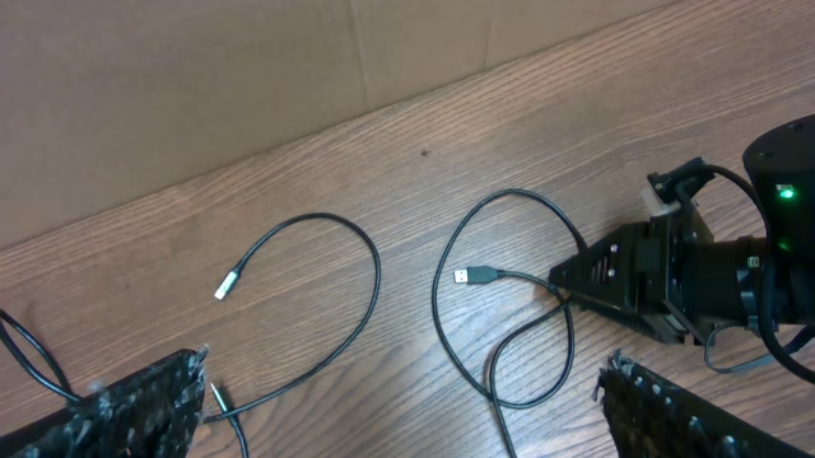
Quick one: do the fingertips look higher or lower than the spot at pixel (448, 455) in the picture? higher
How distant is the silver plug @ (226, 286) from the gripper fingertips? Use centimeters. 36.7 centimeters
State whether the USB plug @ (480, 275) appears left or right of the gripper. right
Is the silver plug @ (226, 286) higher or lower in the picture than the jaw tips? higher
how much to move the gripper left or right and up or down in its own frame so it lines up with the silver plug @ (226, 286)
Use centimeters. left: 18.3 centimeters; down: 16.1 centimeters
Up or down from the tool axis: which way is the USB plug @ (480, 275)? down
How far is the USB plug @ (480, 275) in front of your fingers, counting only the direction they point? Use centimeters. 27.5 centimeters
